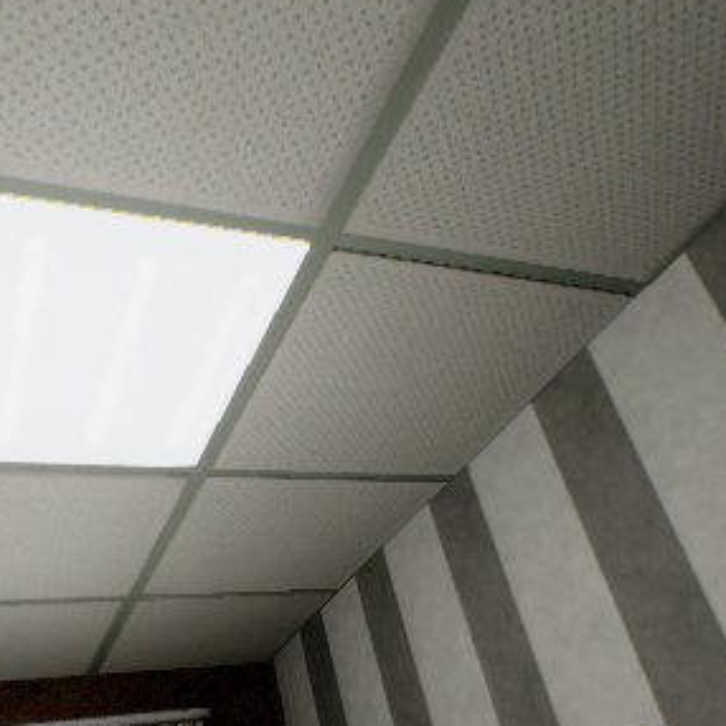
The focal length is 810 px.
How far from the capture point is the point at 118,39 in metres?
1.42

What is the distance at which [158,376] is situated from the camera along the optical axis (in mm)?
2130

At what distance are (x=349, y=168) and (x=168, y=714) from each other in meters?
3.09

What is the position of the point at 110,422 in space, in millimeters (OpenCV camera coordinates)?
(-717, 174, 2229)

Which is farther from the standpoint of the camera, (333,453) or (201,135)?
(333,453)

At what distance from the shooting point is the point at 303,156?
67.6 inches

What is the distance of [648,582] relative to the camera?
2257mm

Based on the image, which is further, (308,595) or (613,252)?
(308,595)

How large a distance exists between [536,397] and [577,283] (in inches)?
21.0

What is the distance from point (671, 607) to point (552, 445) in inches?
25.2

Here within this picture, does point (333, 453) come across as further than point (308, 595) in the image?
No

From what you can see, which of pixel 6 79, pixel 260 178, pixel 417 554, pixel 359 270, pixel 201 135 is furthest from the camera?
pixel 417 554

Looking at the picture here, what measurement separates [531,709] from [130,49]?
2207 mm

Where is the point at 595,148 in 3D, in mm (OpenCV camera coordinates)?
(488, -442, 1926)

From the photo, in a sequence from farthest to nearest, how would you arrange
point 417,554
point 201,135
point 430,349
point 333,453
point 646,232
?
1. point 417,554
2. point 333,453
3. point 430,349
4. point 646,232
5. point 201,135

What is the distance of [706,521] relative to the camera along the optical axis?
2.13m

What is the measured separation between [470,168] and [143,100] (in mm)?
715

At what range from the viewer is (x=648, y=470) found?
2.31 metres

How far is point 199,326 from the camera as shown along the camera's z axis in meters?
2.02

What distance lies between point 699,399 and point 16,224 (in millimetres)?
1702

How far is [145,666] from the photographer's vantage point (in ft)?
12.8

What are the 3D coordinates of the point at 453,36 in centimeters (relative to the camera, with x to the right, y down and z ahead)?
(15, -57, 161)

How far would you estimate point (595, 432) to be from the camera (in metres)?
2.50
